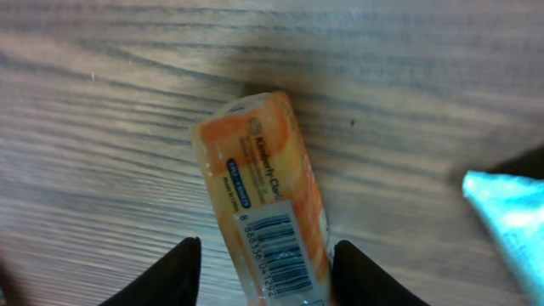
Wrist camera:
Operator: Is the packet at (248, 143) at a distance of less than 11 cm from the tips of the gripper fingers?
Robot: yes
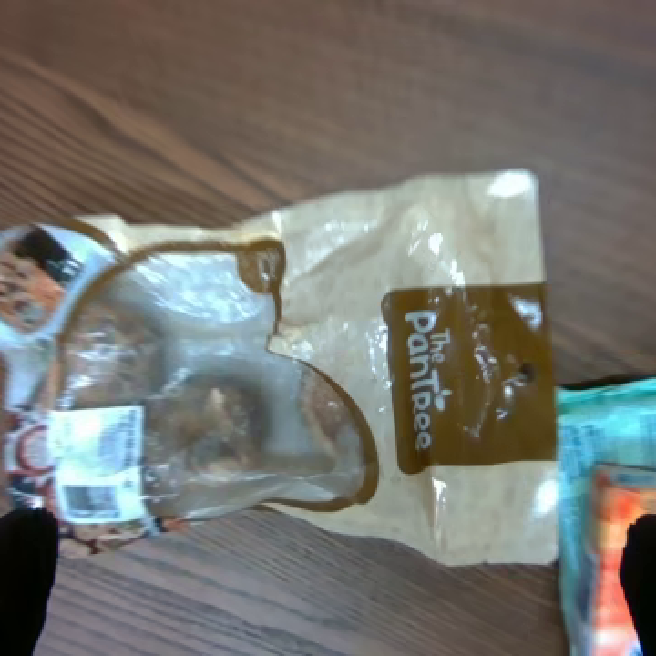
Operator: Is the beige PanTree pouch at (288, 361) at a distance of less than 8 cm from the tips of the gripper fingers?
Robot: no
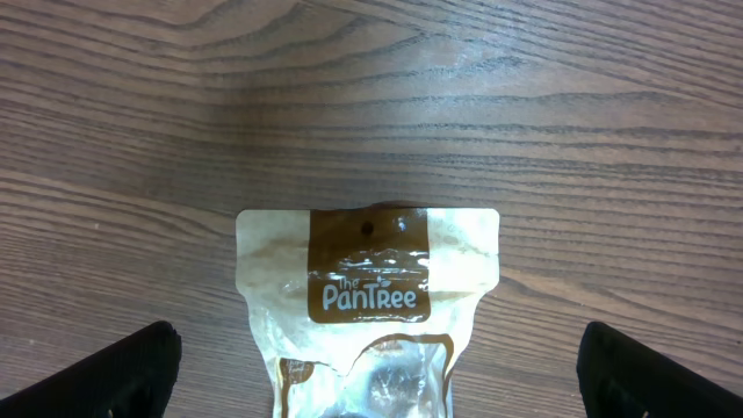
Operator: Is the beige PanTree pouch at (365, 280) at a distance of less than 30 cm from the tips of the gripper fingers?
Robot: yes
